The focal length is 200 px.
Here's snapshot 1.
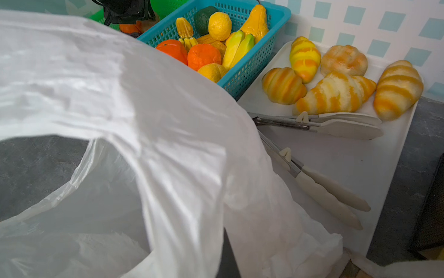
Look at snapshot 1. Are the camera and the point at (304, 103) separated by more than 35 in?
No
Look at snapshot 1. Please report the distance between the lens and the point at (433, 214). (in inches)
10.2 in
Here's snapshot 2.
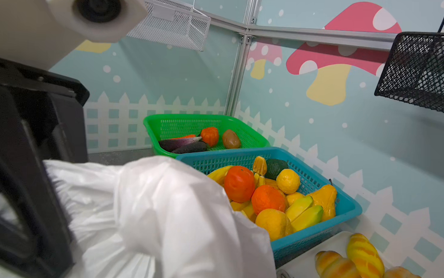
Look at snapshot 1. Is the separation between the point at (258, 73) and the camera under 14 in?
No
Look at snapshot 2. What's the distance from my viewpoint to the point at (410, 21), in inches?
16.0 in
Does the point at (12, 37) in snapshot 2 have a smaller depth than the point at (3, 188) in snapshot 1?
Yes
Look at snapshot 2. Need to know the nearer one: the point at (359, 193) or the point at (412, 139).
The point at (412, 139)
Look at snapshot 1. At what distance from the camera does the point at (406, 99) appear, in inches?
13.3 in
